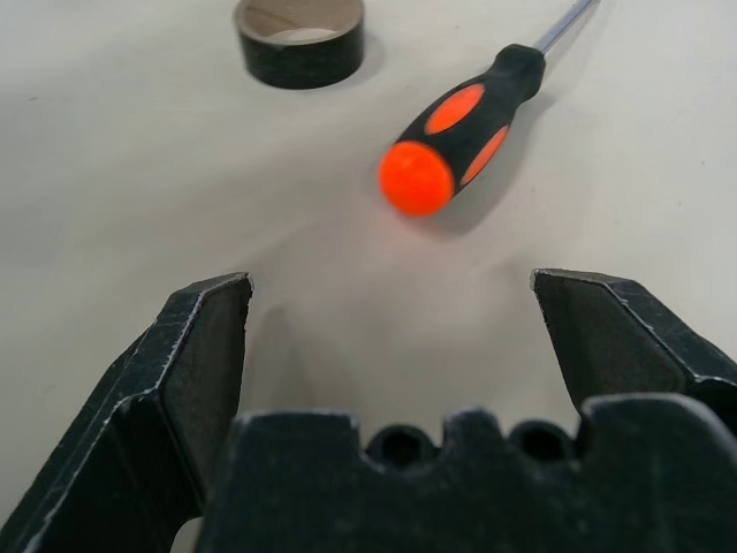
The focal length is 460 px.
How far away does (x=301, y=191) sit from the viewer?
0.143 m

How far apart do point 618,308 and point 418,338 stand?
52mm

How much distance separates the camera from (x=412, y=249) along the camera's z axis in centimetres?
13.2

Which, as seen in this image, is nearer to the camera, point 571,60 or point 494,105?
point 494,105

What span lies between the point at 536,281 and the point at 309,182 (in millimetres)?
77

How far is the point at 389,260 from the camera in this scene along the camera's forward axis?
129mm

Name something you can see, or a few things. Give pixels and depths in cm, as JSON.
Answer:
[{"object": "screwdriver handle", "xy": [460, 128], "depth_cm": 12.8}]

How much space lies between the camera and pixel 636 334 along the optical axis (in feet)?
0.220

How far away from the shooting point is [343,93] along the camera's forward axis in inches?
6.69

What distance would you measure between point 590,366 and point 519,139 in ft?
0.332

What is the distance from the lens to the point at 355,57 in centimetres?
17.2

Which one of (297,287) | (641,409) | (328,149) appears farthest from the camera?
(328,149)

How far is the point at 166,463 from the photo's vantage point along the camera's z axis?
6.0cm

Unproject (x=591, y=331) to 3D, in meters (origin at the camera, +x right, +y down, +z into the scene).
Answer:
(0.040, 0.010, 0.080)

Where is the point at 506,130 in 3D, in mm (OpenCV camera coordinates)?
(45, -45, 142)

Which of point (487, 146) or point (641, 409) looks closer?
point (641, 409)

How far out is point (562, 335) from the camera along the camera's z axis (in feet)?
0.301

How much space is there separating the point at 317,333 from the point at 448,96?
0.277ft
